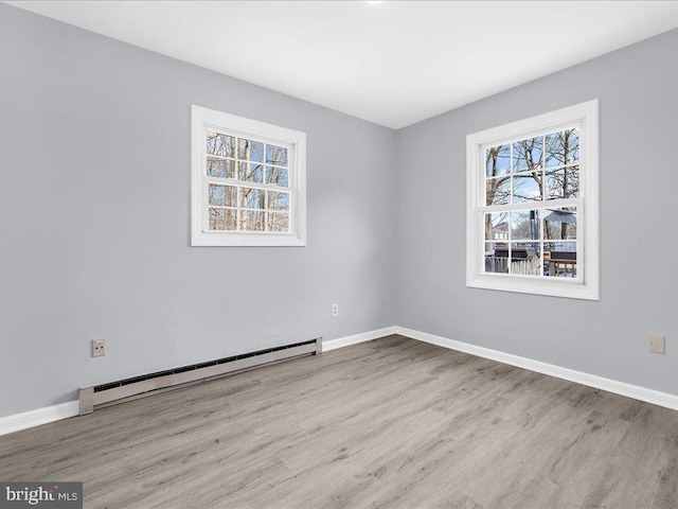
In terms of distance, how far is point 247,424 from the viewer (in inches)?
82.6

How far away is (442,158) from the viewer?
3.75 meters

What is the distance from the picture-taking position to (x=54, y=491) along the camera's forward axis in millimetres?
1527

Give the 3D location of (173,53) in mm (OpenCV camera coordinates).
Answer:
(-1287, -1558, 2590)

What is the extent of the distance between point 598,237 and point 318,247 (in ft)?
7.98

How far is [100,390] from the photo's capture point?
2.29 m

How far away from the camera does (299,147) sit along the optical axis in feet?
11.1

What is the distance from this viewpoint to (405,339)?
13.1 ft

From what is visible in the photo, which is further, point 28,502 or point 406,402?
point 406,402

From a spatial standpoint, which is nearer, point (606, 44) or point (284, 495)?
point (284, 495)

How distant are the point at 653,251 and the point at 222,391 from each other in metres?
3.32

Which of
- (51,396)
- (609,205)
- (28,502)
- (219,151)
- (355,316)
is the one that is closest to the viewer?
(28,502)

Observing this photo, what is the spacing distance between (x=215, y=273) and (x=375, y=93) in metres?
2.28

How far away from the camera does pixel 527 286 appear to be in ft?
10.1

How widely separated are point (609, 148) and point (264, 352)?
3310mm

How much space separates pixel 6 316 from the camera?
203 cm

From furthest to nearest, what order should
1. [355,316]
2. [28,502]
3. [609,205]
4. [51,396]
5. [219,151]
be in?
1. [355,316]
2. [219,151]
3. [609,205]
4. [51,396]
5. [28,502]

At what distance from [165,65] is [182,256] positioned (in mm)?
1500

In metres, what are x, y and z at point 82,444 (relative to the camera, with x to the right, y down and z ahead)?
(-1.45, 1.07, 1.88)

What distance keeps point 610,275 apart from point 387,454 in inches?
86.0

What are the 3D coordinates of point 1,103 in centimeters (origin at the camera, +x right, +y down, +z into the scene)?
(-205, -92, 203)

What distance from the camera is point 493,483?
5.19 ft

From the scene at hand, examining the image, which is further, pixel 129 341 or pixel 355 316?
pixel 355 316
